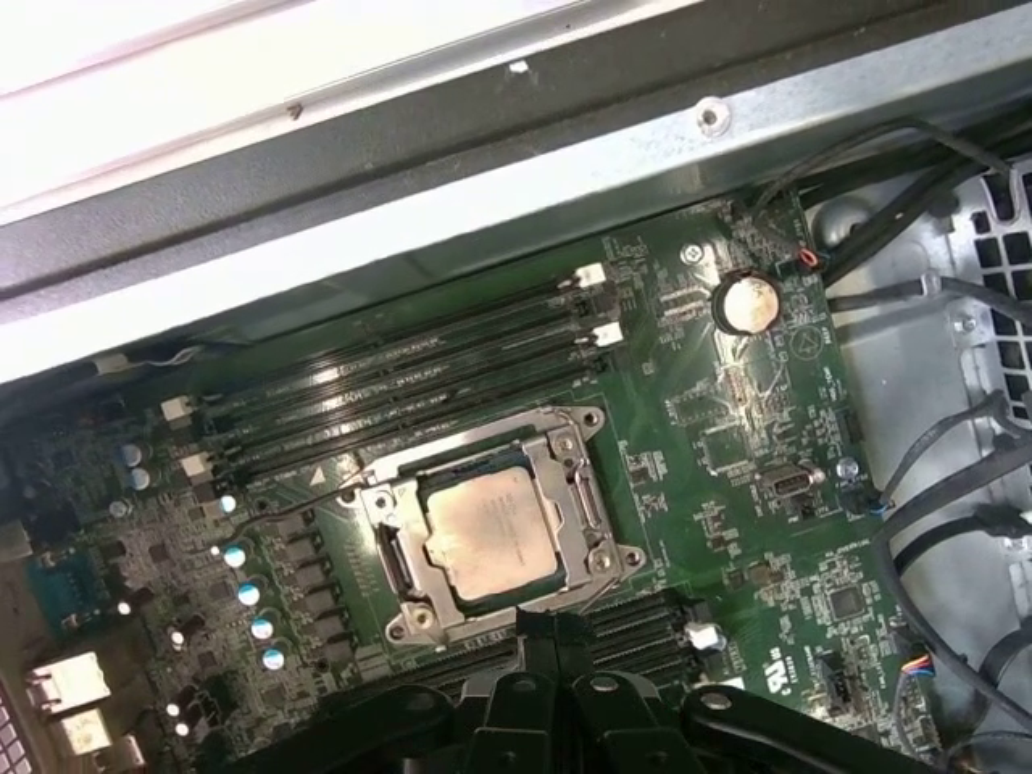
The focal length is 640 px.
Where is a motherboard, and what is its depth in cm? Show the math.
Location: (603, 428)
Edge pixels: (53, 630), (863, 461)
Apparent size = sqrt((863 - 53)**2 + (630 - 461)**2) = 827 px
Real size ~ 30.9 cm
Depth = focal length * real size / apparent size = 640 * 30.9 / 827 = 23.9 cm
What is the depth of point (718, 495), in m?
0.244
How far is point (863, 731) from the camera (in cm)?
25.6
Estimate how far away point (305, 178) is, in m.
0.081
